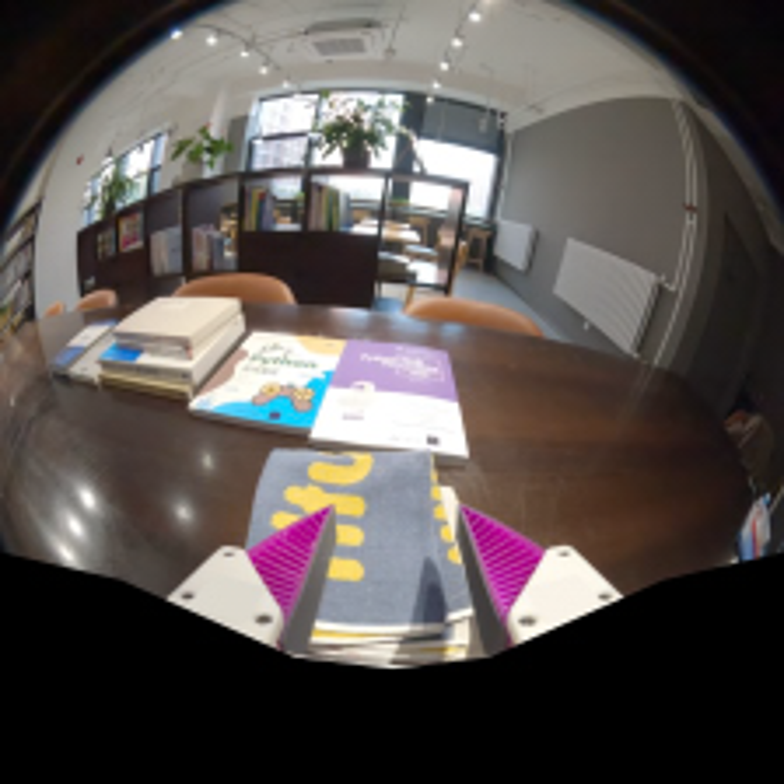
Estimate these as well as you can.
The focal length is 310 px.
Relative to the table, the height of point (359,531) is 37 mm.
